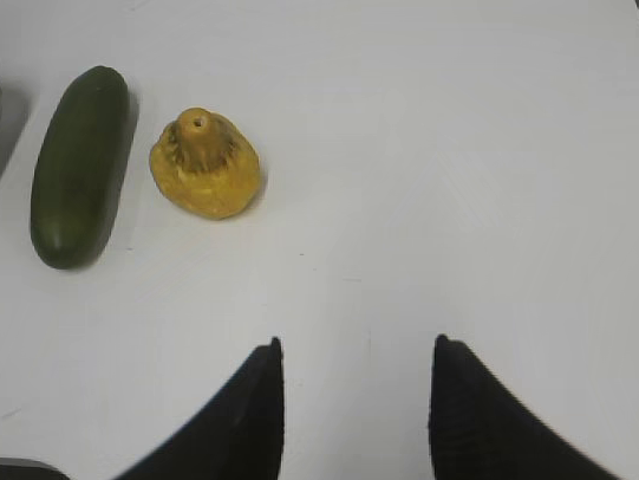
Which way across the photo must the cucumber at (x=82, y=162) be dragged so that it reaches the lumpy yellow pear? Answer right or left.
right

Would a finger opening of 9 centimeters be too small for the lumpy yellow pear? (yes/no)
no

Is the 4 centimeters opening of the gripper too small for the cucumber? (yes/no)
yes

